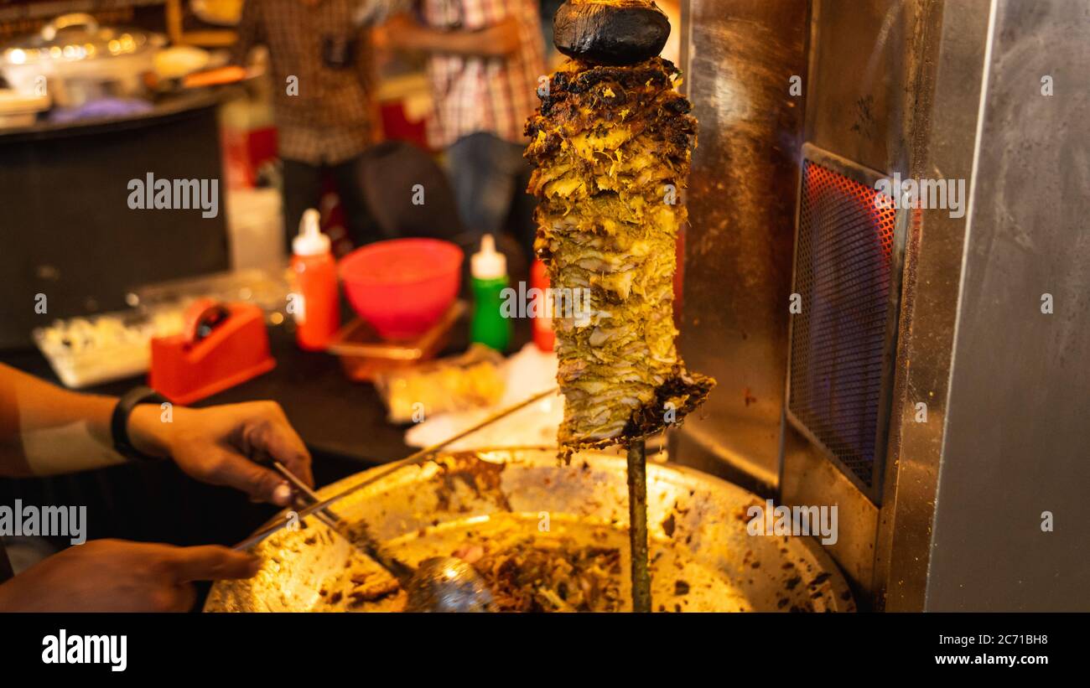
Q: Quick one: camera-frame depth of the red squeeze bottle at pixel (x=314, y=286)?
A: 203.5 centimetres from the camera.
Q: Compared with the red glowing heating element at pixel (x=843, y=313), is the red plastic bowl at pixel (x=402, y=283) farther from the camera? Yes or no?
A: Yes.
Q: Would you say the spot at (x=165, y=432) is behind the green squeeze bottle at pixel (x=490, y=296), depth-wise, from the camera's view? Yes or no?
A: No.
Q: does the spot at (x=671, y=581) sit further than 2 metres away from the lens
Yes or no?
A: No.
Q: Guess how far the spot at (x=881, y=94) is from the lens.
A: I'd estimate 124.4 centimetres.
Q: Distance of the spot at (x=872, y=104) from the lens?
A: Estimated at 125.7 centimetres.
